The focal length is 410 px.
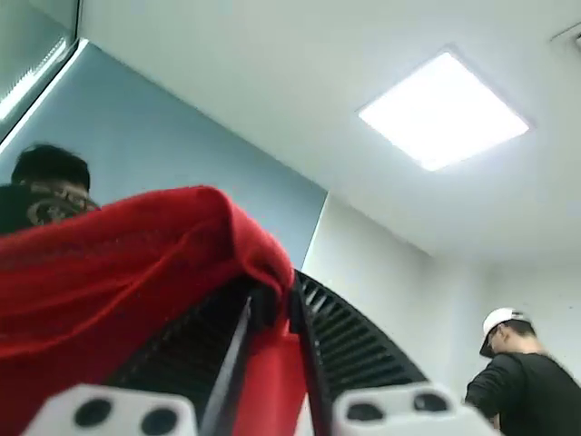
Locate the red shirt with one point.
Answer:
(119, 262)

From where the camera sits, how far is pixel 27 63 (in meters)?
1.954

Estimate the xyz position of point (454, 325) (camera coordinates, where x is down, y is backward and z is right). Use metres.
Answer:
(0.747, -2.862, 1.076)

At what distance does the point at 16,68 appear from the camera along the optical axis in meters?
1.894

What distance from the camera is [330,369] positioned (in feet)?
0.294

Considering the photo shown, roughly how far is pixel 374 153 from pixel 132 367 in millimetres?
2298

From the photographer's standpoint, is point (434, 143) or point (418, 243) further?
point (418, 243)

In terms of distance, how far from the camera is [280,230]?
8.252ft

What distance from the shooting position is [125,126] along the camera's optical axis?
7.261ft

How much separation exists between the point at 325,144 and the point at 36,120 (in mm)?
1482

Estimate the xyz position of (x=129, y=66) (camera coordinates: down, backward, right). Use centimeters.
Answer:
(-84.8, -229.9, -95.4)

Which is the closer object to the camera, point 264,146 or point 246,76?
point 246,76

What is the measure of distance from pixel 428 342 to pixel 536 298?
750 millimetres

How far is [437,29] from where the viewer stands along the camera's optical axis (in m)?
1.567

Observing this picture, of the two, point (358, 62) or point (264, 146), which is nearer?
point (358, 62)

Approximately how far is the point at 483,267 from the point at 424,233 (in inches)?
20.31

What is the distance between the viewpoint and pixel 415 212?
269.0cm

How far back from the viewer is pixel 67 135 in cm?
206.2
